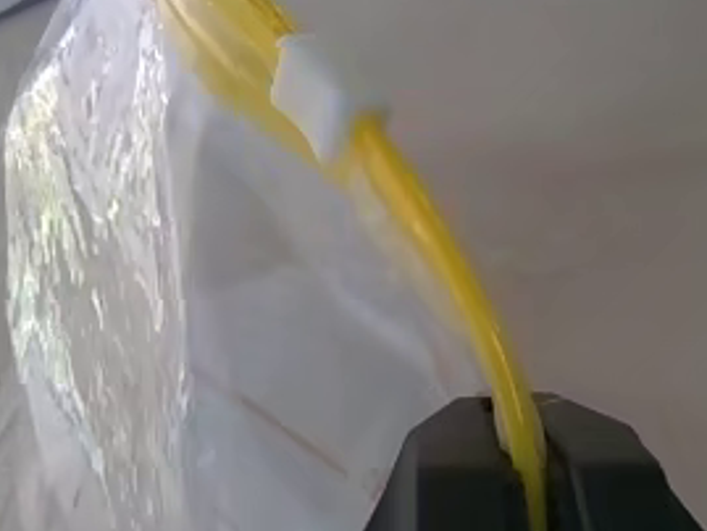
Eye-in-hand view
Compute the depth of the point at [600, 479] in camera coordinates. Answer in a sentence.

The point at [600, 479] lies at roughly 7.3 cm from the camera.

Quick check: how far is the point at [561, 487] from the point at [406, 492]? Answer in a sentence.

The distance from the point at [561, 487] to the point at [406, 492] is 1.1 cm.

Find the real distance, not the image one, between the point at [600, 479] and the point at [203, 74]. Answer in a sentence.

The point at [203, 74] lies at a distance from the point at [600, 479] of about 7.1 cm.

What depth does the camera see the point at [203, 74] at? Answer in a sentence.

Relative to the camera, the point at [203, 74] sits at a depth of 12.2 cm.

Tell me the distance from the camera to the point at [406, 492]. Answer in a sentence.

The camera is separated from the point at [406, 492] by 7.4 cm.

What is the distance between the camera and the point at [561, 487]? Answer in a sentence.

The distance from the camera to the point at [561, 487] comes out to 7.4 cm.

